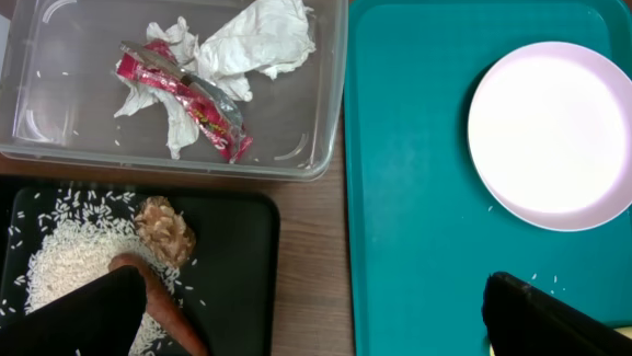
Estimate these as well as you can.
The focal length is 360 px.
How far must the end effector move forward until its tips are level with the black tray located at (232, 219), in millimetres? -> ~213 millimetres.
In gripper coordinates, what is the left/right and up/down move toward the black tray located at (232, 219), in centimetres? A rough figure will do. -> Left 8 centimetres; down 13 centimetres.
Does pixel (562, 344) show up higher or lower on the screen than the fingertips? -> Lower.
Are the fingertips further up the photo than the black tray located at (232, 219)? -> No.
